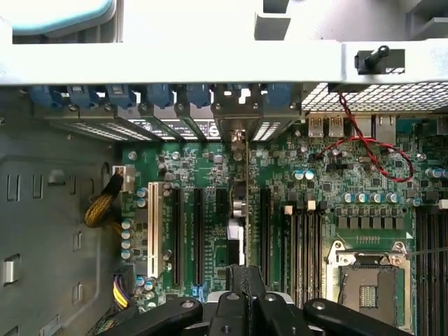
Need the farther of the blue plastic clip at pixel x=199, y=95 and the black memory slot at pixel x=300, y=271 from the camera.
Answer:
black memory slot
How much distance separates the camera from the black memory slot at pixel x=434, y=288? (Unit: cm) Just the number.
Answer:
25.0
